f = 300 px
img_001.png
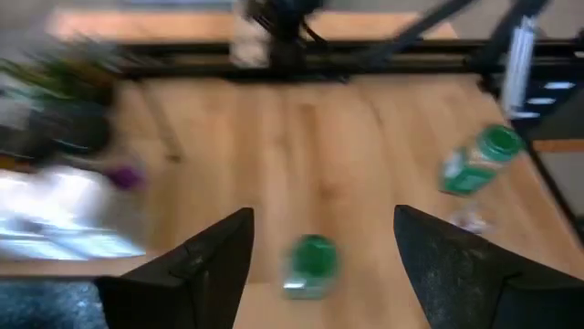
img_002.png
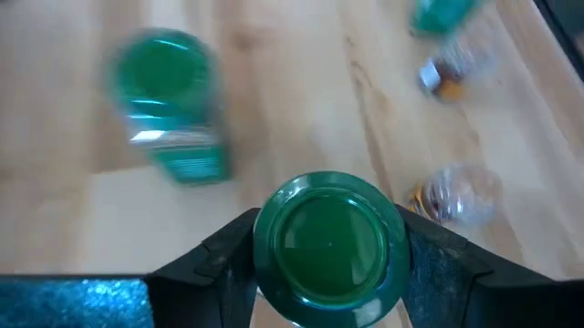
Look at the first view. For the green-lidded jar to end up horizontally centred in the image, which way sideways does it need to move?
left

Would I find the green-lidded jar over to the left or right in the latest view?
left

